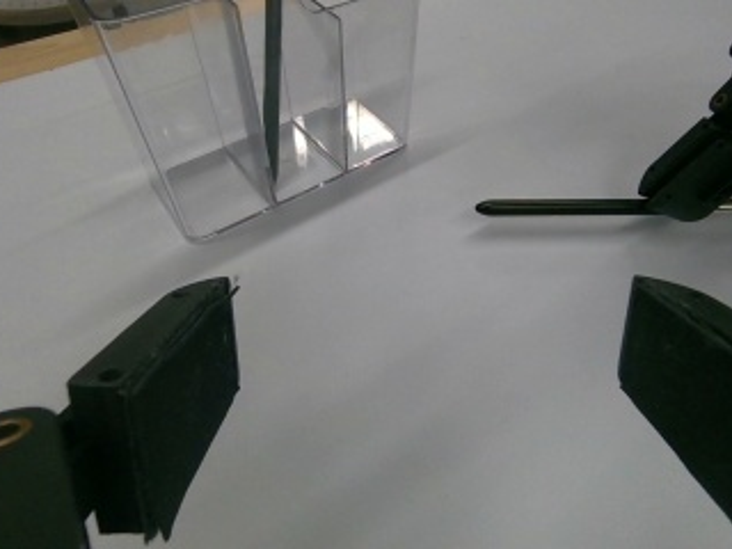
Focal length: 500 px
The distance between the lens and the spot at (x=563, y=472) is 16.4 cm.
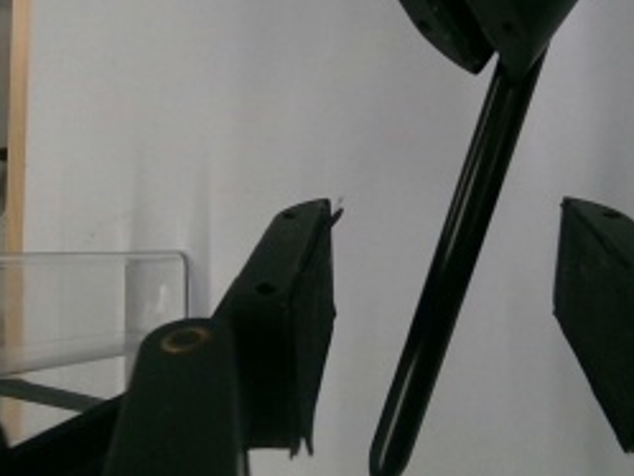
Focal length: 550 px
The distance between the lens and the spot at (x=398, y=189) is 18.8 cm.
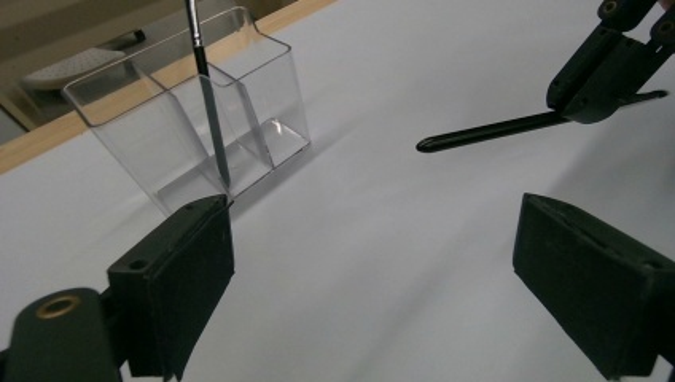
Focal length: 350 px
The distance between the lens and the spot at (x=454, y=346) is 18.1 cm.
